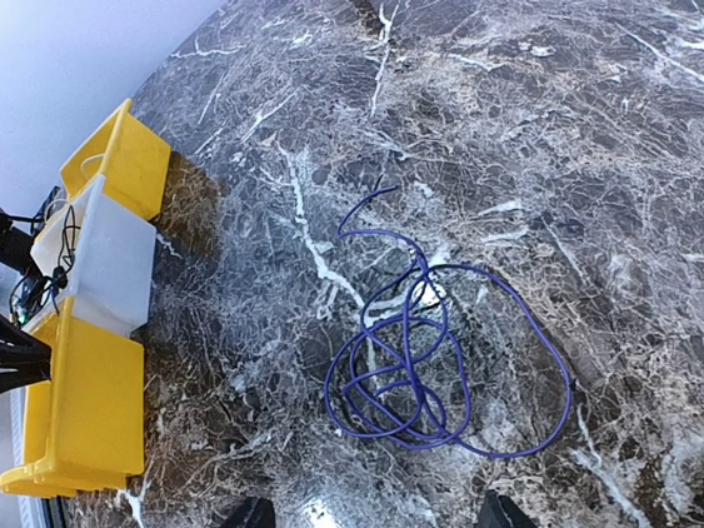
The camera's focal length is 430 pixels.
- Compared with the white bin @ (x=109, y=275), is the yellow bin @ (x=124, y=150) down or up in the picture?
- Up
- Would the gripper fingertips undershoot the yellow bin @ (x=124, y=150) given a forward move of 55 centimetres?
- No
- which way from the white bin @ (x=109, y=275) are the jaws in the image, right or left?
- Right
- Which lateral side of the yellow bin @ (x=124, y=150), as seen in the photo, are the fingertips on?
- Right
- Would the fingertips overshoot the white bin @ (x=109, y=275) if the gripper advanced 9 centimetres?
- No
